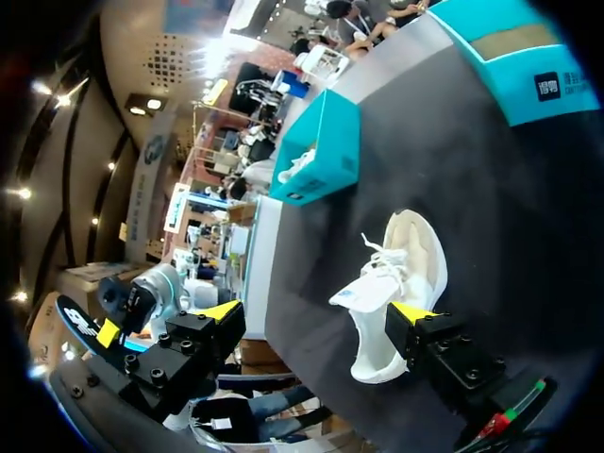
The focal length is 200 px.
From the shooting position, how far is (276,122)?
492.9 centimetres

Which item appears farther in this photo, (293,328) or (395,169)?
(293,328)

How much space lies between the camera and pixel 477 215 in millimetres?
234

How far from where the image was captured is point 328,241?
58.6 centimetres

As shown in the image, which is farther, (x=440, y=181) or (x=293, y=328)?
(x=293, y=328)

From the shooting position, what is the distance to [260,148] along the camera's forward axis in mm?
2480

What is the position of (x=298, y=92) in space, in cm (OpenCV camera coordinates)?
(-38.9, -320.9, 375.7)

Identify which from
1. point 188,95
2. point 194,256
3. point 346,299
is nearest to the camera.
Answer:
point 346,299

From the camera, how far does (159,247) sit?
508.6cm

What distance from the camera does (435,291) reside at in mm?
253

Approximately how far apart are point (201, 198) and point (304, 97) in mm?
3269

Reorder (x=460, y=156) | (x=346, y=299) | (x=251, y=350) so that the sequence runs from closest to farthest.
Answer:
(x=346, y=299), (x=460, y=156), (x=251, y=350)

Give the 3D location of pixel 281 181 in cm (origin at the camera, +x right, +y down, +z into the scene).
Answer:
(-12.5, -18.7, 71.3)

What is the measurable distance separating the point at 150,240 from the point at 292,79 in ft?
20.872

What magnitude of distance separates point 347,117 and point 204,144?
648.3 cm

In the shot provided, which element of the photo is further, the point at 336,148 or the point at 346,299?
the point at 336,148

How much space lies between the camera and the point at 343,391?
37.5 centimetres

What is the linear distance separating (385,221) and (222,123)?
6.601 metres

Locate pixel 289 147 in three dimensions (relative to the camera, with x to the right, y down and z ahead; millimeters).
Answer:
(-118, -378, 828)

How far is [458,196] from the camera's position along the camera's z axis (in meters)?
0.269

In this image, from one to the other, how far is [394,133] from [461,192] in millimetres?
247

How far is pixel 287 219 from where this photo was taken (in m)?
0.917

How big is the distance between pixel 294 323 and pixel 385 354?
1.544ft
